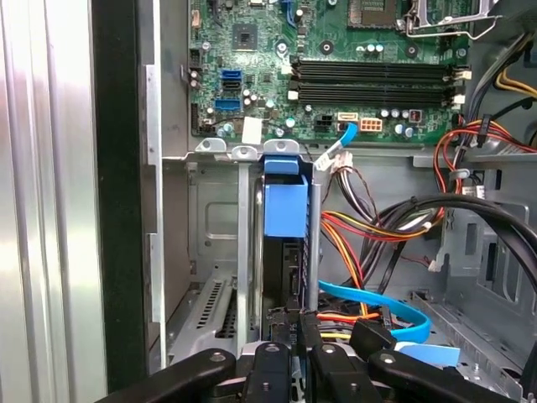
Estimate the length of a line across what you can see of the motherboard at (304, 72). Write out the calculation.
Physical size ~ 23.5 cm
Opposite edges: (189, 72), (468, 72)
Apparent size = 468 - 189 = 279 px
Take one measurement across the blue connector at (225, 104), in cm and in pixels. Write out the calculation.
Physical size ~ 2.2 cm
Opposite edges: (215, 104), (240, 104)
Apparent size = 240 - 215 = 25 px
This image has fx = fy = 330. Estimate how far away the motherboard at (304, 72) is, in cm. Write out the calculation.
Depth = focal length * physical size / apparent size = 330 * 23.5 / 279 = 27.8 cm
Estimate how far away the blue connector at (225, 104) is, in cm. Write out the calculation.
Depth = focal length * physical size / apparent size = 330 * 2.2 / 25 = 29.0 cm
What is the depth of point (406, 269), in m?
0.328
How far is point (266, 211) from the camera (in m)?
0.163
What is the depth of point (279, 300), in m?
0.175
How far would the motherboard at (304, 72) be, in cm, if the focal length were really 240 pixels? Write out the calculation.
Depth = focal length * physical size / apparent size = 240 * 23.5 / 279 = 20.2 cm
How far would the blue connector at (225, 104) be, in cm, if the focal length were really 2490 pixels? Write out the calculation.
Depth = focal length * physical size / apparent size = 2490 * 2.2 / 25 = 219.1 cm
